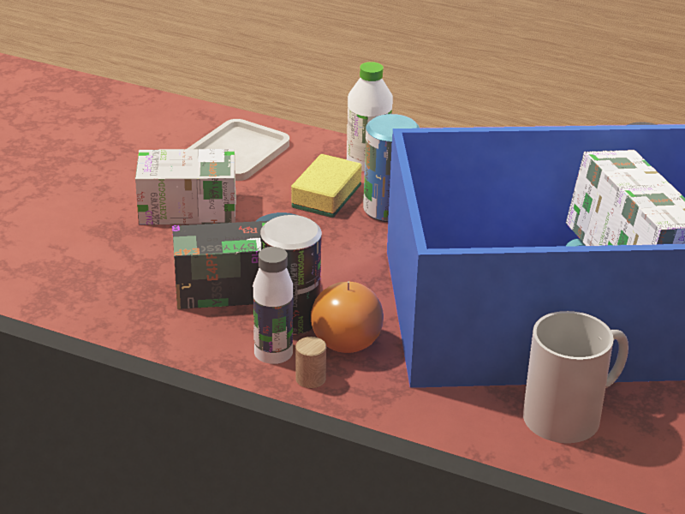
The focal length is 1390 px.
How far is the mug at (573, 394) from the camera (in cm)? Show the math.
Real span ≈ 13.1 cm
Edge pixels: (568, 442), (584, 313)
Apparent span = √((584 - 568)² + (442 - 313)²) = 130 px
Distance from the camera = focal length × real span / apparent span = 1390 × 13.1 / 130 = 140.1 cm
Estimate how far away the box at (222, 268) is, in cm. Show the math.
Real span ≈ 9.4 cm
Edge pixels: (220, 224), (224, 306)
Apparent span = √((224 - 220)² + (306 - 224)²) = 82 px
Distance from the camera = focal length × real span / apparent span = 1390 × 9.4 / 82 = 159.3 cm
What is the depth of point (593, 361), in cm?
135.2
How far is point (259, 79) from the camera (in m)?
3.53
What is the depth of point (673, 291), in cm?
142.7
